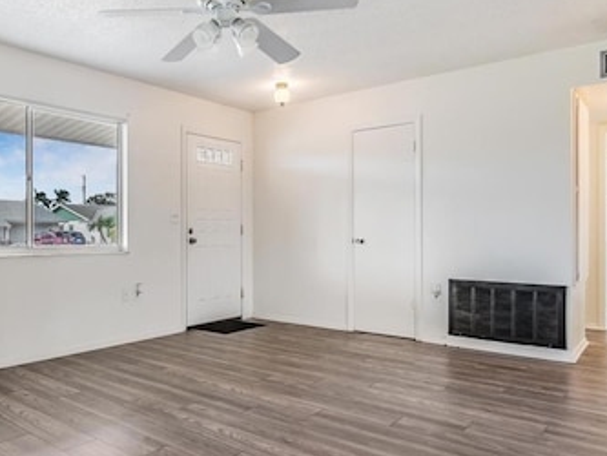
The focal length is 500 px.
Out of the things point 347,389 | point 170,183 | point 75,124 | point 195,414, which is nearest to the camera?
point 195,414

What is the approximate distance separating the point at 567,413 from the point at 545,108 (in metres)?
2.60

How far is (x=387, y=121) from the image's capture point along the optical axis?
5516 mm

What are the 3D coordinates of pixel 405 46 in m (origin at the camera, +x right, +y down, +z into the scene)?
(0.76, -1.45, 4.36)

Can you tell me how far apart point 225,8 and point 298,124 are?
333cm

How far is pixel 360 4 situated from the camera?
3.49 meters

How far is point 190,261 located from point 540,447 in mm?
3697

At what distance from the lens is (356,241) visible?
18.7ft

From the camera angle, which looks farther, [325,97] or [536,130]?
[325,97]

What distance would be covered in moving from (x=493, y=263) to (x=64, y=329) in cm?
391

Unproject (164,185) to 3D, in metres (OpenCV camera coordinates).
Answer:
(-1.48, -0.45, 5.12)

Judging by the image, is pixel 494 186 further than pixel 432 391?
Yes

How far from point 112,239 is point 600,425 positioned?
3.96m

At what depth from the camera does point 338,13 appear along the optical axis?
359cm

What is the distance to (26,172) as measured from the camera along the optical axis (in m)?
3.88

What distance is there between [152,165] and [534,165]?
11.4 ft

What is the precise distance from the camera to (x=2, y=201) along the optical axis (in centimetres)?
372

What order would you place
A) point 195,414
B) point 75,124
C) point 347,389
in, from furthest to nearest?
1. point 75,124
2. point 347,389
3. point 195,414

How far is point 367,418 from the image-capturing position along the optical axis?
2.98 m

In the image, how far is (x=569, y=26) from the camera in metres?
4.21

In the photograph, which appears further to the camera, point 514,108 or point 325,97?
point 325,97

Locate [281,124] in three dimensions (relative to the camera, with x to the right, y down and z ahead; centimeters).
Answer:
(-32, -124, 621)

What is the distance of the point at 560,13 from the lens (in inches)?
155
